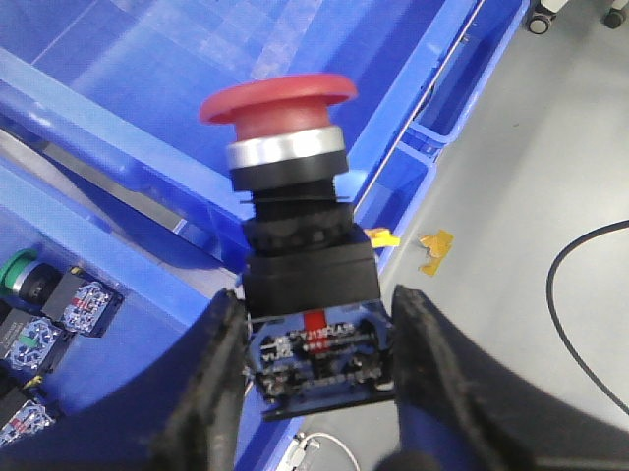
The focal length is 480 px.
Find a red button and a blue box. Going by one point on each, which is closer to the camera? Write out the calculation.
Red button: pixel (280, 103), depth ≈ 11.5 cm
Blue box: pixel (128, 146), depth ≈ 24.7 cm
Compare the depths: 11.5 < 24.7
Closer: red button
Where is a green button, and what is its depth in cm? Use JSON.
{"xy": [18, 270], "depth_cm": 34.3}
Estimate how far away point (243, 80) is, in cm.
45.6
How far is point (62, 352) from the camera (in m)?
0.35
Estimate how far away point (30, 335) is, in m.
0.33
